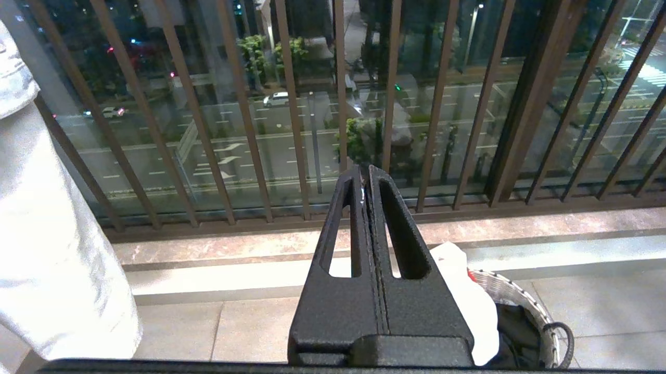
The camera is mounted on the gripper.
Input: For this image, is the camera closer to point x=564, y=80 or not, when compared with point x=154, y=206? (Y/N)
Output: Y
Input: What's the depth to point x=181, y=45?
Output: 0.778 meters or so.
Input: What's the depth of point x=555, y=61 in this frame?
Output: 0.852 meters.
Input: Which is at a greater distance from the camera, point x=654, y=105 or point x=623, y=350?
Output: Point x=623, y=350, it's more distant.
Input: How far back from the lens is point x=490, y=277?
Output: The camera is 0.950 meters from point x=490, y=277.
Input: Quick check: how far is point x=623, y=350 from point x=555, y=61?
Output: Just about 0.978 meters.
